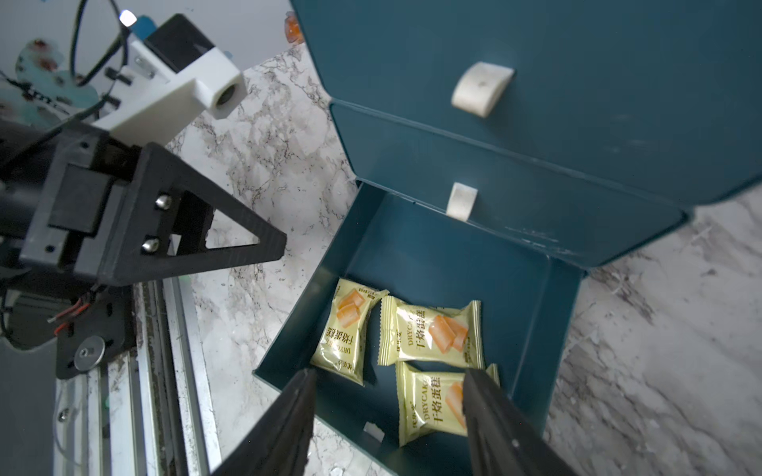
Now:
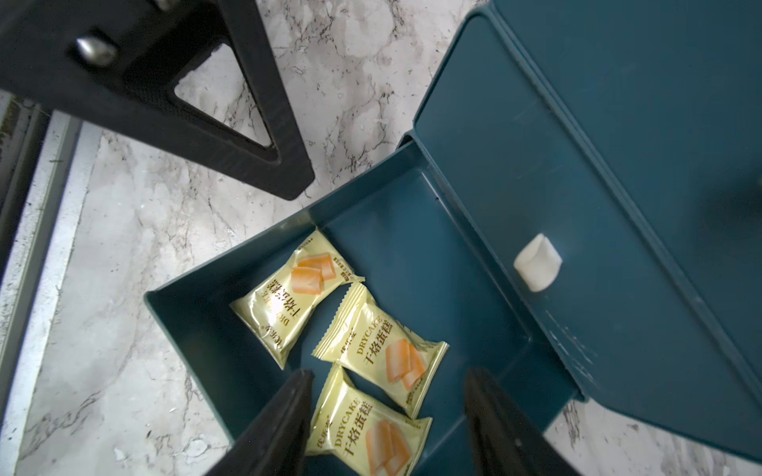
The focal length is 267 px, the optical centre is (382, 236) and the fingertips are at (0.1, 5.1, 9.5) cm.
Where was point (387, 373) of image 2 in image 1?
[438, 348]
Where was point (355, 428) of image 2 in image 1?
[435, 401]
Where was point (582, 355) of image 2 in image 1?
[549, 240]
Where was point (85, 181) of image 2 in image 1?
[198, 338]
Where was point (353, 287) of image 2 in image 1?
[384, 301]
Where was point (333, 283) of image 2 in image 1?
[365, 305]
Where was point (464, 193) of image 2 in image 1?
[410, 191]
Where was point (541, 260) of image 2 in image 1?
[458, 198]
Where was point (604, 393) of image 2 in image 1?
[587, 256]
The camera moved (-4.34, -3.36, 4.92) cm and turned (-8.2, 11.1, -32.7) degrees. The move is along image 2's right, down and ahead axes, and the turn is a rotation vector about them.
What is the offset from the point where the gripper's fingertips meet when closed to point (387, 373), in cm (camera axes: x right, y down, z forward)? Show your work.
In image 1: (438, 348)
Lens distortion: small
Corrected for the turn = (438, 348) rotated by (8.2, -11.1, 32.7) degrees = (331, 305)
Shift in y = 305 - 373 = -68 px
Pixels from centre = 305 - 236 = 69 px
Depth = (focal length * move down - pixels from centre * move ahead) / shift = (267 * (-3.36) - 69 * 4.92) / (-68) = (-897.12 - 339.48) / (-68) = -1236.6 / (-68) = 18.2 cm
Right of the camera ≈ 0.3 cm
Down from the camera ≈ 8.7 cm
From the fingertips = (right, down, depth) - fingertips = (0.3, 8.7, 18.2) - (0.1, 5.1, 9.5) = (0.2, 3.6, 8.7) cm
Is that point where the fingertips would close? no
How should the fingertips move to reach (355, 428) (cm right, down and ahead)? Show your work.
In image 1: (435, 401)
Lens distortion: small
Corrected for the turn = (435, 401) rotated by (8.2, -11.1, 32.7) degrees = (302, 344)
Shift in y = 344 - 428 = -84 px
Pixels from centre = 344 - 236 = 108 px
Depth = (focal length * move down - pixels from centre * move ahead) / shift = (267 * (-3.36) - 108 * 4.92) / (-84) = (-897.12 - 531.36) / (-84) = -1428.48 / (-84) = 17.0 cm
Right of the camera ≈ -1.7 cm
Down from the camera ≈ 11.4 cm
From the fingertips = (right, down, depth) - fingertips = (-1.7, 11.4, 17.0) - (0.1, 5.1, 9.5) = (-1.8, 6.3, 7.5) cm
Is that point where the fingertips would close? no
